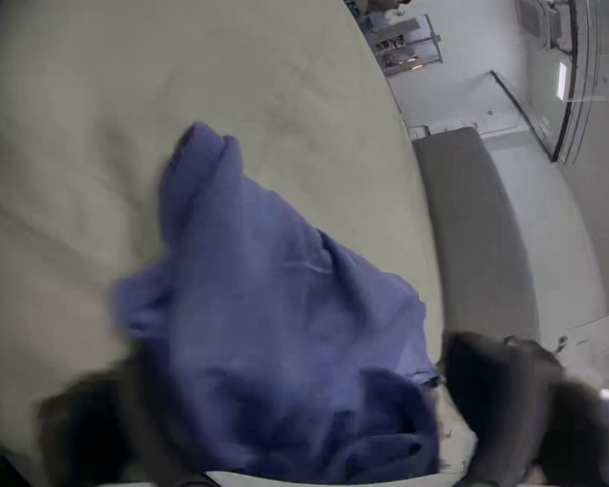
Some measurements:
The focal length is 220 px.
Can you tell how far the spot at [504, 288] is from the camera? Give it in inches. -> 29.6 inches
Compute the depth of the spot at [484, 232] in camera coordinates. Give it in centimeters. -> 89.6 centimeters
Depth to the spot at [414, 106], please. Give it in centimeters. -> 621.6 centimeters
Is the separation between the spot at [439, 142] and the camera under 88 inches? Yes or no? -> yes
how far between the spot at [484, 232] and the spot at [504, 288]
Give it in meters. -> 0.313 meters
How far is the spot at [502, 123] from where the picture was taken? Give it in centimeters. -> 491.5 centimeters
